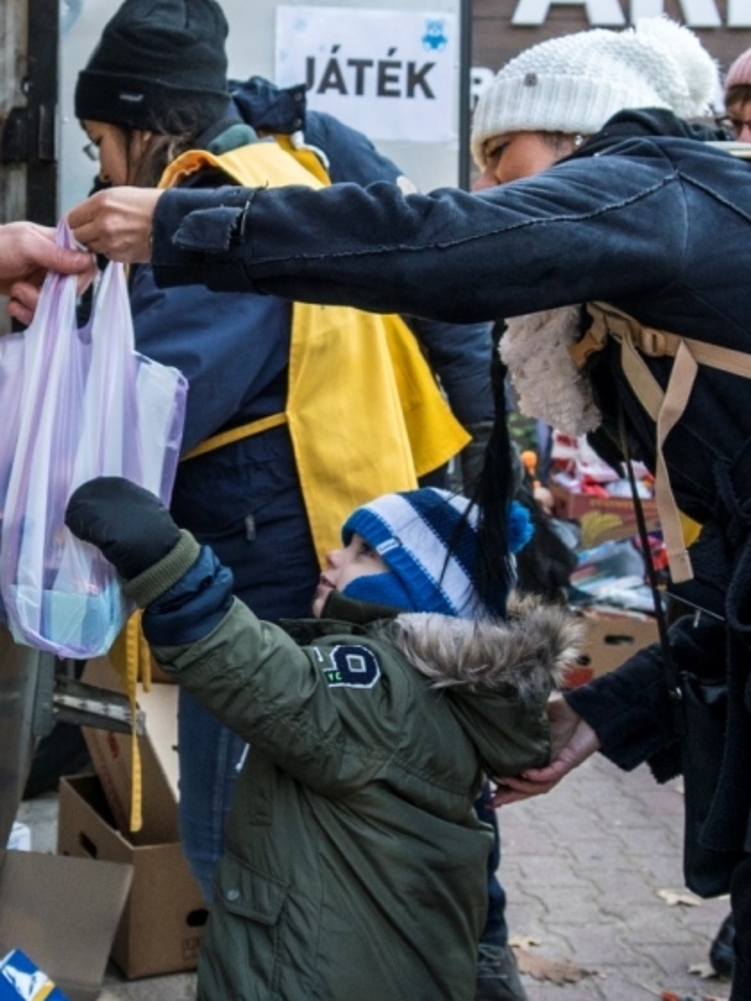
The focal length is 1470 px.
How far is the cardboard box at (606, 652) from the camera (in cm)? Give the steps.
Endpoints: (565, 686), (655, 620)
Actual span ~ 36.7 cm
Apparent span = sqrt((655 - 565)**2 + (686 - 620)**2) = 112 px
Depth = focal length * actual span / apparent span = 1470 * 36.7 / 112 = 481.7 cm
